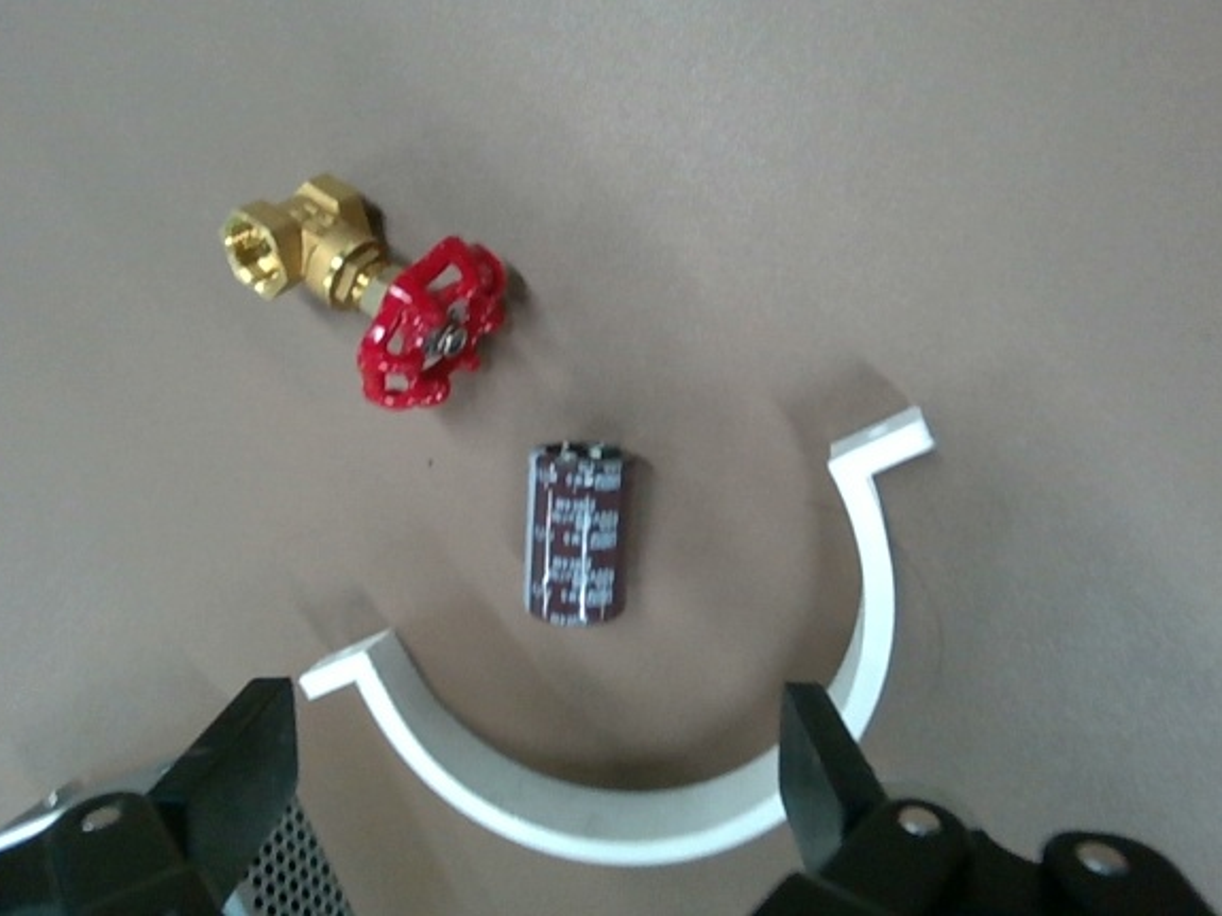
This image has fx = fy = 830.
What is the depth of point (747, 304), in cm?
23.0
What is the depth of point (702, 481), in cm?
24.0
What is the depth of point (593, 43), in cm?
22.9
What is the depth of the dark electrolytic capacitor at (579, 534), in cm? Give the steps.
True size ≈ 2.7 cm
Edge pixels: (525, 533), (623, 536)
Size in the image = √((623 - 525)² + (536 - 533)²) = 98 px
Depth = focal length × true size / size in the image = 830 × 2.7 / 98 = 22.9 cm
